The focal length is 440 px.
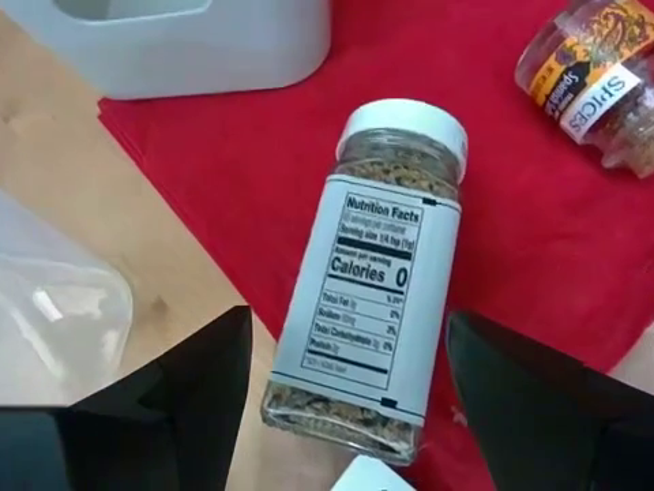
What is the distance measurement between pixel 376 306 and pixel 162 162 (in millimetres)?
129

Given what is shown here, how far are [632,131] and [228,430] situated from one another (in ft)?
0.500

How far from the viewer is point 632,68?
0.472 feet

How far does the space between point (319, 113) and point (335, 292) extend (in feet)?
0.330

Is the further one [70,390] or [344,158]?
[70,390]

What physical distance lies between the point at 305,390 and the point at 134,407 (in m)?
0.063

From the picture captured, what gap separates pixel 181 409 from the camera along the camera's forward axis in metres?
0.060

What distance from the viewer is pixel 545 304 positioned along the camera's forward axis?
0.492ft

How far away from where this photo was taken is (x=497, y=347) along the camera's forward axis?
8.3cm

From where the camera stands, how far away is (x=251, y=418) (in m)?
0.162

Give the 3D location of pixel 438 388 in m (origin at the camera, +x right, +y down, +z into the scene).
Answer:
(0.036, 0.047, 0.146)

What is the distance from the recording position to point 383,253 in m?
0.126

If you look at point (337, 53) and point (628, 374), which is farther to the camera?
point (337, 53)

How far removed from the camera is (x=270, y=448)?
15.6 centimetres

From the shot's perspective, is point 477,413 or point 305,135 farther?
point 305,135

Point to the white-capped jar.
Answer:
(367, 273)

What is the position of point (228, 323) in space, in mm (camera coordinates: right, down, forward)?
(-21, 16, 91)

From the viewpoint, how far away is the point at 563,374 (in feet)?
0.235
